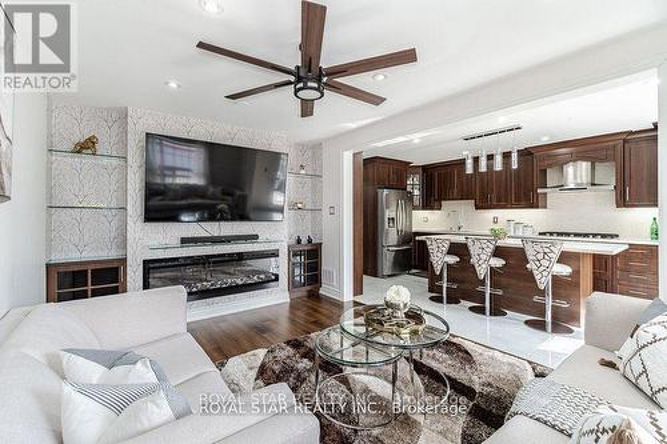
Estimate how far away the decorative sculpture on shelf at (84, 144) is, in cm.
326.8
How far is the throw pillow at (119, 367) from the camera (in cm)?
103.2
